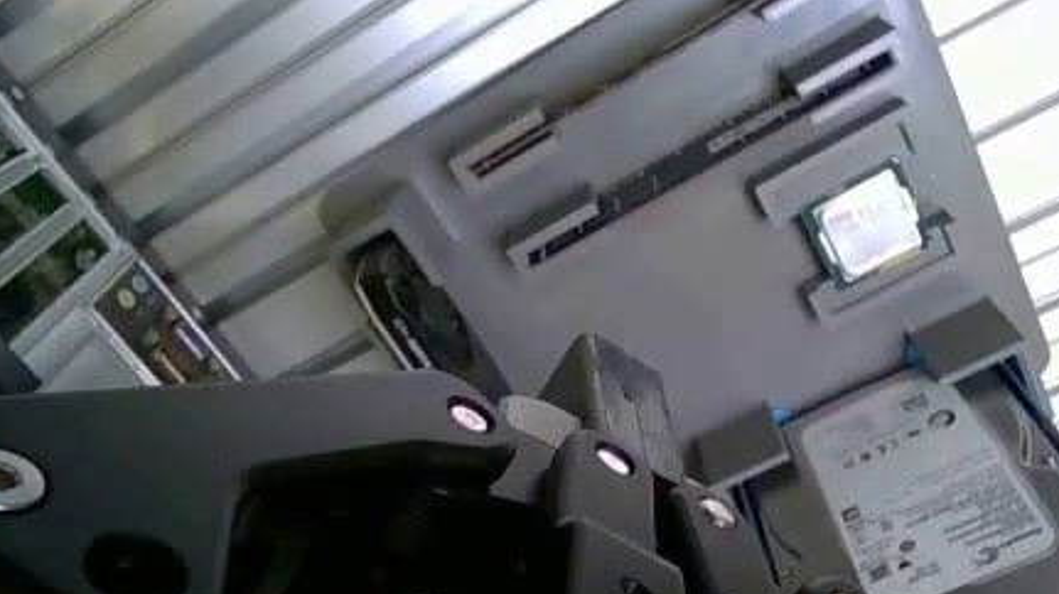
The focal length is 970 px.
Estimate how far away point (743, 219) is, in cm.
35.4
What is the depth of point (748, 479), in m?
0.38
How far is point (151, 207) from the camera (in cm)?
35.8
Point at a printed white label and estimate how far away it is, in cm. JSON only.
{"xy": [939, 514], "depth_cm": 31.6}
